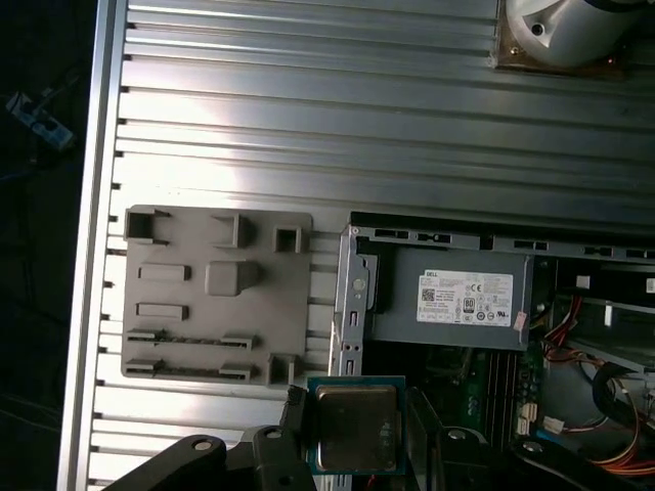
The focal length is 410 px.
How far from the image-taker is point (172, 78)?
494mm

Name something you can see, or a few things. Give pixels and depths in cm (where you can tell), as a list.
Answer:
- power supply box [450, 306]: 33.0 cm
- cpu [355, 428]: 14.7 cm
- open computer case [353, 306]: 31.5 cm
- grey fixture tray [215, 297]
- ribbed table [307, 101]: 49.2 cm

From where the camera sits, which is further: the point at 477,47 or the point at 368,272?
the point at 477,47

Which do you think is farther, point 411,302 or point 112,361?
point 112,361

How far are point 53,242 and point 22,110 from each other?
441mm

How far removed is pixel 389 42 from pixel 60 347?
4.520 ft

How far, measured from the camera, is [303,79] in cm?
49.3

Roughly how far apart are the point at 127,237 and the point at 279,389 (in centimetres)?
24.0

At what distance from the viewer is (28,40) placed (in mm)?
1335

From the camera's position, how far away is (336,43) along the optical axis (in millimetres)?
494

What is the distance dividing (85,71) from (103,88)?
42.33 inches

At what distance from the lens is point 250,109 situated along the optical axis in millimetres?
492

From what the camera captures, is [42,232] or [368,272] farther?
[42,232]

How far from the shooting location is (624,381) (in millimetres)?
445

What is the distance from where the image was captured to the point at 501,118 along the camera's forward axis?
1.612 ft

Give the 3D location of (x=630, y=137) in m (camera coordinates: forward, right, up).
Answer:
(0.491, 0.374, 0.141)

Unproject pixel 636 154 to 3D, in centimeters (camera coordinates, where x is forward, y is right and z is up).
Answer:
(49.0, 38.0, 12.0)

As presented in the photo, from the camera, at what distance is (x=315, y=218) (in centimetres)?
48.9
